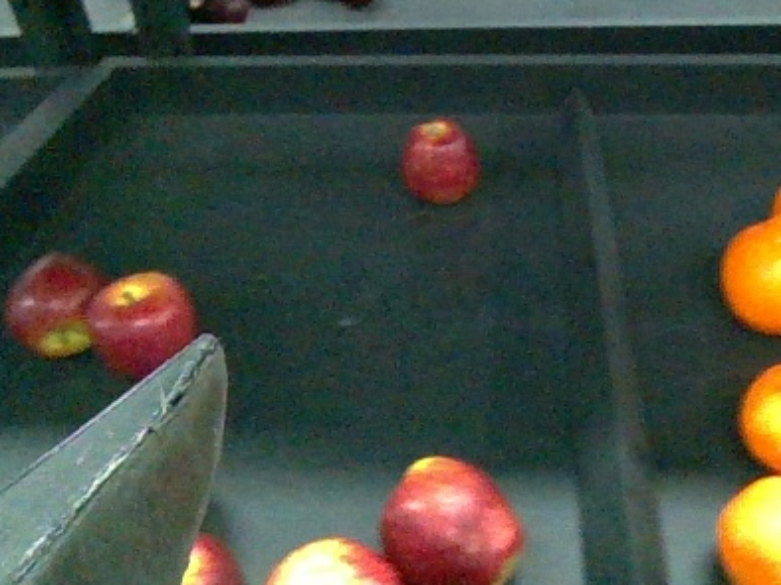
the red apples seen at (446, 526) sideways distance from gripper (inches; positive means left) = 1.2
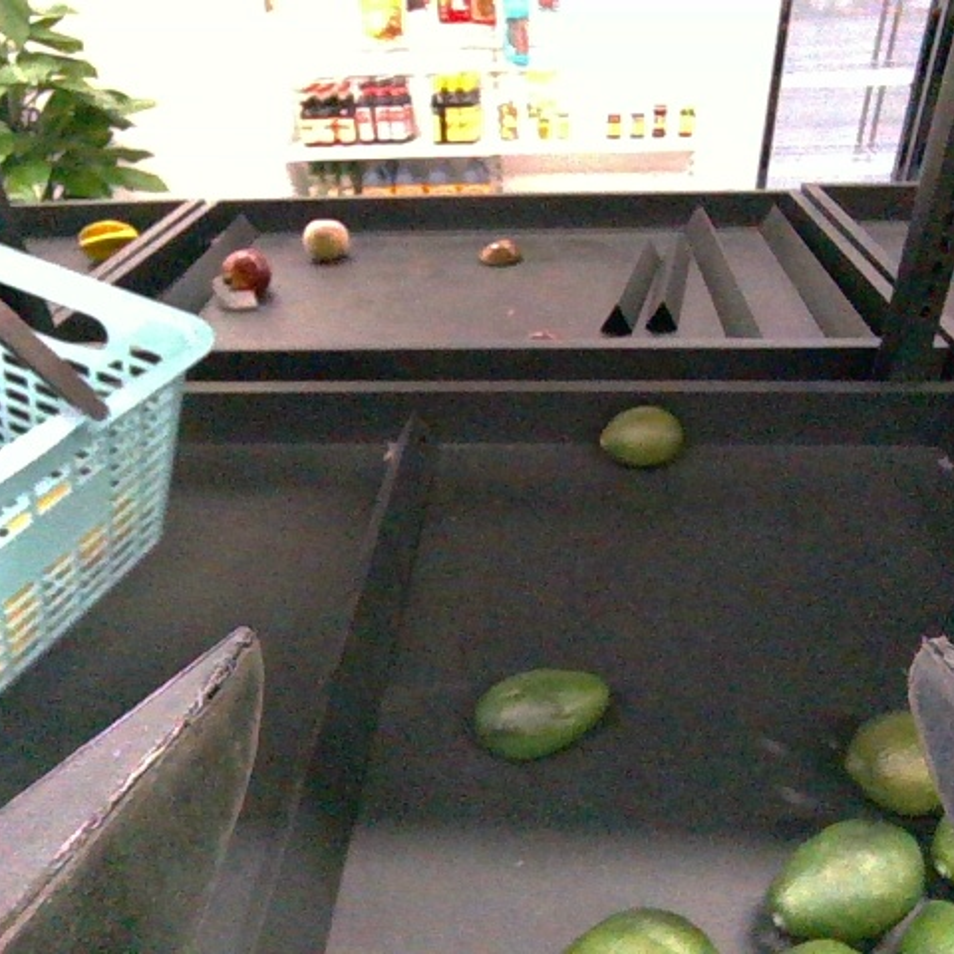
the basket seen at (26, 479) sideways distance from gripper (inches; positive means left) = 10.7
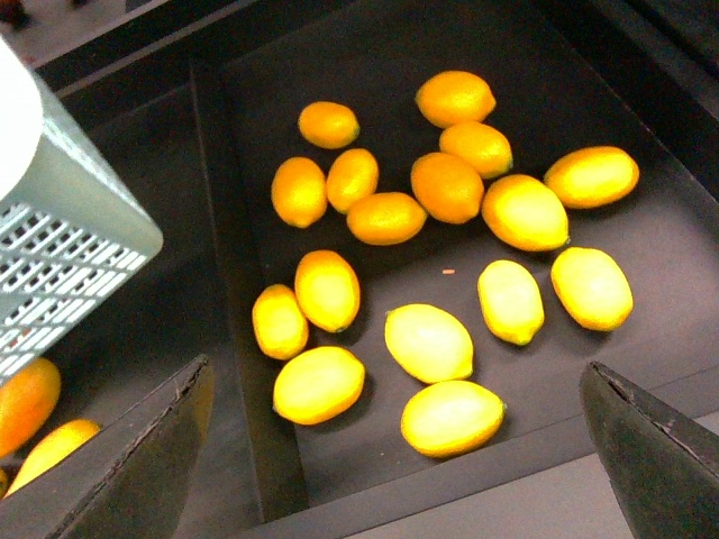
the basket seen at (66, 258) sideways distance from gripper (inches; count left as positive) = 7.6
